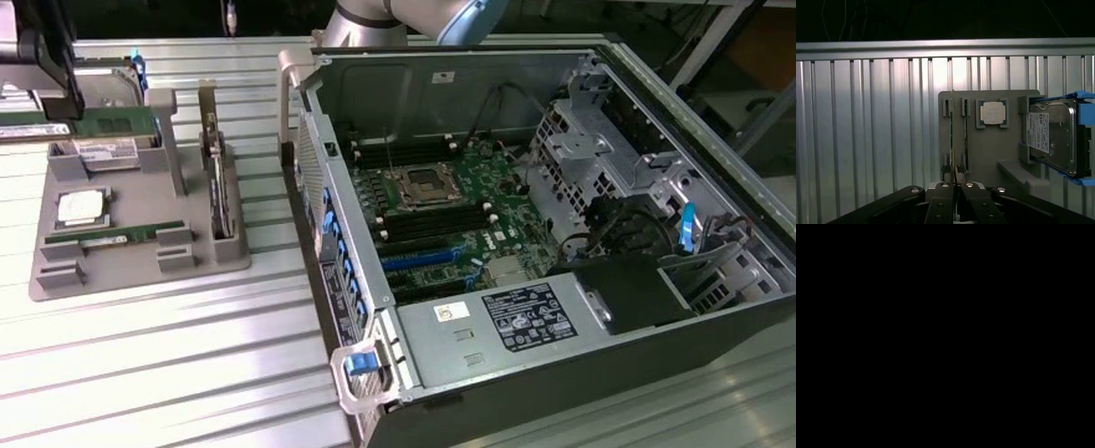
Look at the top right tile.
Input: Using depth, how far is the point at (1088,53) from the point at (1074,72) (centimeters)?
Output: 4.8 cm
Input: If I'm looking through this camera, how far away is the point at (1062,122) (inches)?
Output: 9.6 in
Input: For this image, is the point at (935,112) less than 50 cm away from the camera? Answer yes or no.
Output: yes
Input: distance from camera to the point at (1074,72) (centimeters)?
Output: 38.0 cm
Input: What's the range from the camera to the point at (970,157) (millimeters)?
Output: 363 mm
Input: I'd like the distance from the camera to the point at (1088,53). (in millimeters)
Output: 380 mm
